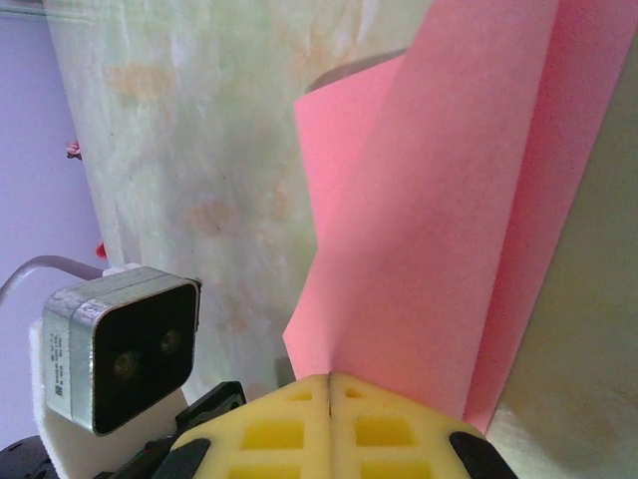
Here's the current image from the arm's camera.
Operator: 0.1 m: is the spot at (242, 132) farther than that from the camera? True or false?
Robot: true
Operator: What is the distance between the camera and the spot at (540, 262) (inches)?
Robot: about 2.8 in
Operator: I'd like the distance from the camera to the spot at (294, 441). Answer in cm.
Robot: about 7.2 cm
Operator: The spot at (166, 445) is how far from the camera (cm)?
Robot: about 14.3 cm
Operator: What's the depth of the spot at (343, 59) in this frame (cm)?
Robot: about 10.1 cm
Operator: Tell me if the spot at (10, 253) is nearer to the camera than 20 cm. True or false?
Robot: false
